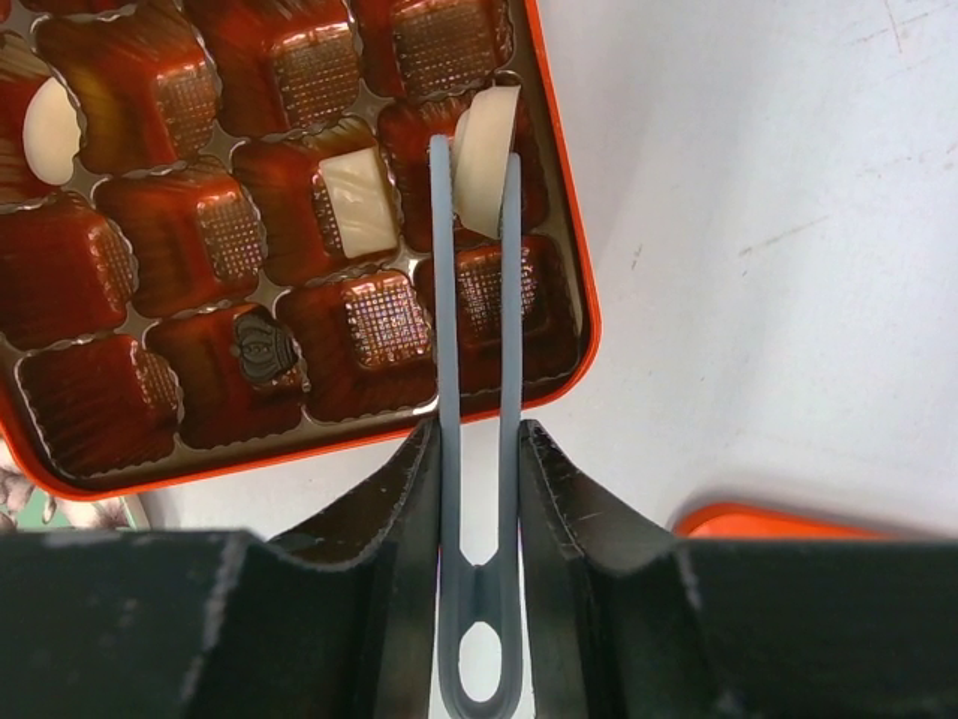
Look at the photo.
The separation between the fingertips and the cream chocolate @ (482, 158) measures 6.9 centimetres.
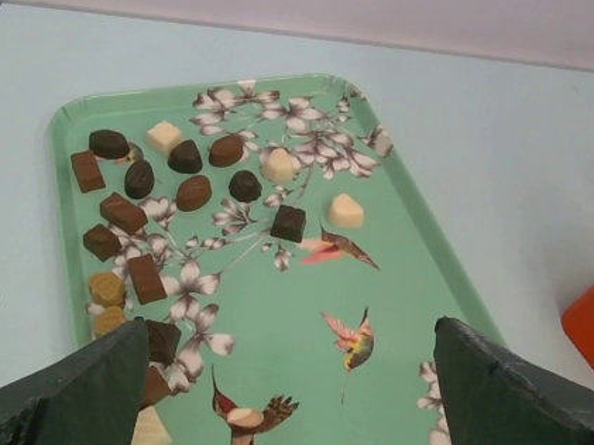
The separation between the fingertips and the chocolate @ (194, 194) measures 33.9 centimetres.
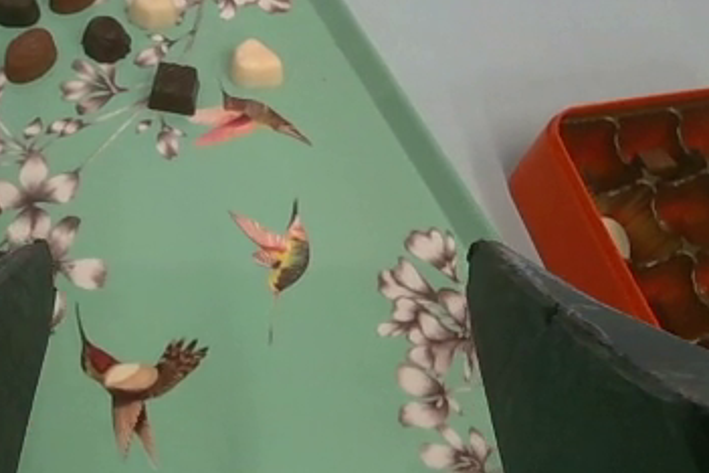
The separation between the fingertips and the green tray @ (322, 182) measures 29.7 centimetres.
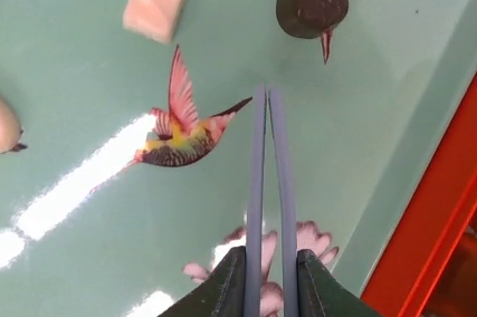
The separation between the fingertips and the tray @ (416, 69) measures 12.6 centimetres.
